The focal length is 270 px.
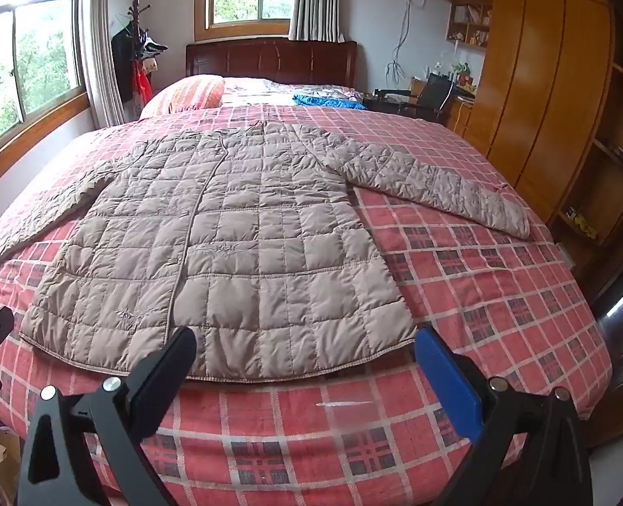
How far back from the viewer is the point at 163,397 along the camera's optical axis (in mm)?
71

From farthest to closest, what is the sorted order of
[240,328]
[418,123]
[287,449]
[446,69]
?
[446,69] > [418,123] > [240,328] > [287,449]

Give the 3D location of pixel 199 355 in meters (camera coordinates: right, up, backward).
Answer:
(-0.107, -0.097, -0.225)

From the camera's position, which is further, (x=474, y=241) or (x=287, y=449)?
(x=474, y=241)

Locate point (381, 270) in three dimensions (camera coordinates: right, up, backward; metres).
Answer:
(0.082, -0.020, -0.304)

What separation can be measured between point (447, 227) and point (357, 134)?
356 millimetres

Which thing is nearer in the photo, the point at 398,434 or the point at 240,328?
the point at 398,434

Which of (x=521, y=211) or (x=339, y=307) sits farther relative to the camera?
(x=521, y=211)

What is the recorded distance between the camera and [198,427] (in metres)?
0.189

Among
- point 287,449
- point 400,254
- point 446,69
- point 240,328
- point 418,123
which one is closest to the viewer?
point 287,449

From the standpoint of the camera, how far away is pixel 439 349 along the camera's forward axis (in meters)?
0.087

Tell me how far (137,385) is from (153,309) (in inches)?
8.82

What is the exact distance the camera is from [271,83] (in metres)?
2.201

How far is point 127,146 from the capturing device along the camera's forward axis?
565 millimetres

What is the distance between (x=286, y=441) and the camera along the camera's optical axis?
0.627 feet

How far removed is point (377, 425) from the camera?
20.4 centimetres

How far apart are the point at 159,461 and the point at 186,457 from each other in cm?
3.0

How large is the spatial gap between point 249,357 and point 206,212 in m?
0.228

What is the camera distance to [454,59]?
2080 millimetres

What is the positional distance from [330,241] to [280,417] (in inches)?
8.46

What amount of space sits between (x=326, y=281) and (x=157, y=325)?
0.192 meters

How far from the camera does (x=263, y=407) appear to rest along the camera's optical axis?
0.212 m

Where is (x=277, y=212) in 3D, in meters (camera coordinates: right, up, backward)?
(-0.047, 0.057, -0.372)
